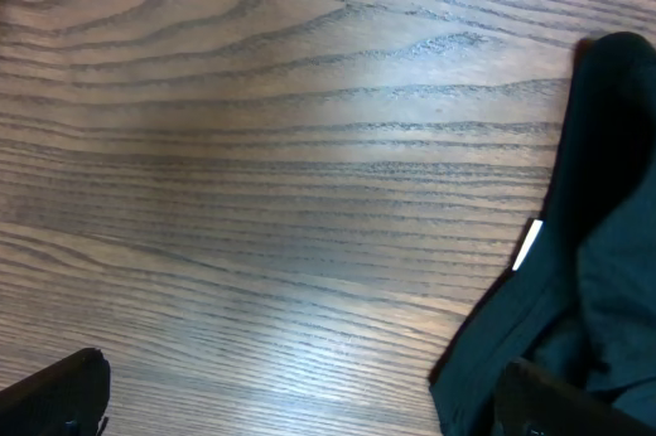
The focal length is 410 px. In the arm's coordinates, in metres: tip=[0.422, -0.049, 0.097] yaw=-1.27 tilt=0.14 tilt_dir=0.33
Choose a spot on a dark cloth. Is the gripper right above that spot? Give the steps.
Dark cloth: pixel (597, 313)
Going straight down, the gripper lands at: (305, 232)
Gap right in the picture ≈ 0.143 m
Gap up in the picture ≈ -0.037 m
Picture right, in the arm's axes = (cos(yaw), sin(yaw)) = (cos(-1.27), sin(-1.27)) = (0.296, -0.955)
Picture up, in the arm's axes = (-sin(yaw), cos(yaw)) = (0.955, 0.296)
Move = gap right * picture right + gap up * picture up = 0.143 * (0.296, -0.955) + (-0.037) * (0.955, 0.296) = (0.007, -0.148) m
Target = tip + move = (0.422, -0.049) + (0.007, -0.148) = (0.429, -0.197) m
Length of the move = sqrt(0.007^2 + (-0.148)^2) = 0.148 m
Lined up (within 0.02 m)? 0.148 >= 0.02, so no
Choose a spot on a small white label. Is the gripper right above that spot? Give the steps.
Small white label: pixel (535, 227)
Going straight down, the gripper lands at: (305, 232)
Gap right in the picture ≈ 0.108 m
Gap up in the picture ≈ 0.004 m
Picture right, in the arm's axes = (cos(yaw), sin(yaw)) = (cos(-1.27), sin(-1.27)) = (0.296, -0.955)
Picture up, in the arm's axes = (-sin(yaw), cos(yaw)) = (0.955, 0.296)
Move = gap right * picture right + gap up * picture up = 0.108 * (0.296, -0.955) + 0.004 * (0.955, 0.296) = (0.036, -0.102) m
Target = tip + move = (0.422, -0.049) + (0.036, -0.102) = (0.458, -0.151) m
Length of the move = sqrt(0.036^2 + (-0.102)^2) = 0.108 m
Lined up (within 0.02 m)? 0.108 >= 0.02, so no
